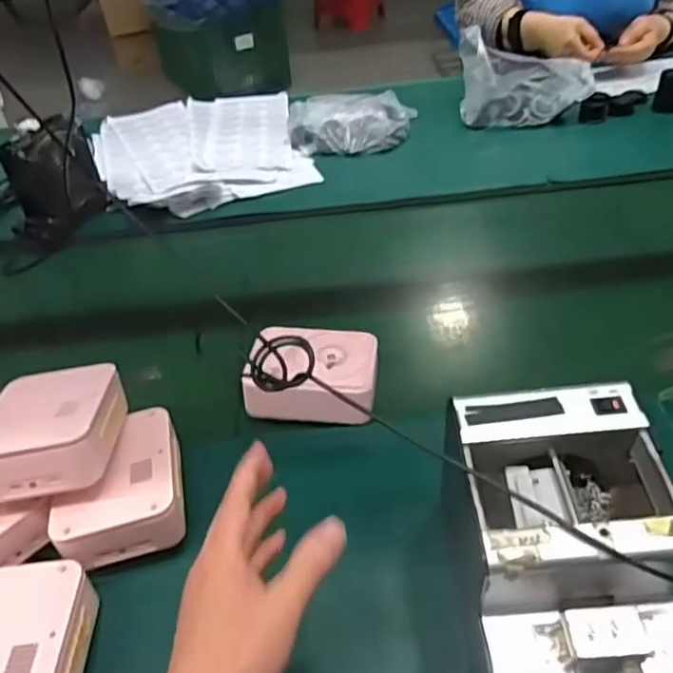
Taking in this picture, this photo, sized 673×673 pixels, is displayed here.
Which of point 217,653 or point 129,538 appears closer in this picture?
point 217,653

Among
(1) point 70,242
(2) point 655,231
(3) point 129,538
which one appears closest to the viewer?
(3) point 129,538

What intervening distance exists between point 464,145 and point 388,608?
78.8 centimetres

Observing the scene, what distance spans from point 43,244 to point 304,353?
1.949ft

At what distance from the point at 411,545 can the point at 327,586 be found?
73 mm

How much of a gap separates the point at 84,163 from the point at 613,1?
41.24 inches

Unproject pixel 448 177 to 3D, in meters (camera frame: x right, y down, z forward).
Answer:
(0.178, -0.253, 0.999)

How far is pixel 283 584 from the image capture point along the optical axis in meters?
0.372

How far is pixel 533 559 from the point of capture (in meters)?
0.354

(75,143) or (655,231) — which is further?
(655,231)

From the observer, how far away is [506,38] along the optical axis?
3.886 feet

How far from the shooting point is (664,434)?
568mm

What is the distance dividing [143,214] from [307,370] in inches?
22.32

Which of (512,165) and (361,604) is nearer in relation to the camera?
(361,604)

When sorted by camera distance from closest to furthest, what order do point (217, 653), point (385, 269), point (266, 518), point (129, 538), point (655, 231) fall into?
point (217, 653) → point (266, 518) → point (129, 538) → point (385, 269) → point (655, 231)

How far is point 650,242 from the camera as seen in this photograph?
1.141 meters

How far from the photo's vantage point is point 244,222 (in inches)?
37.77

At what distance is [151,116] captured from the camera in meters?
1.160

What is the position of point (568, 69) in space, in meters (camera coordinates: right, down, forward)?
(0.381, -0.437, 1.030)

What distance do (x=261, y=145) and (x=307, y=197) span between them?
15.0 cm

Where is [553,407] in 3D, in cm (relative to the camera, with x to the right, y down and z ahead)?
(14.6, 4.8, 42.2)

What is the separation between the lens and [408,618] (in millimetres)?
468

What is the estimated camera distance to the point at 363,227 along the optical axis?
97.7 cm
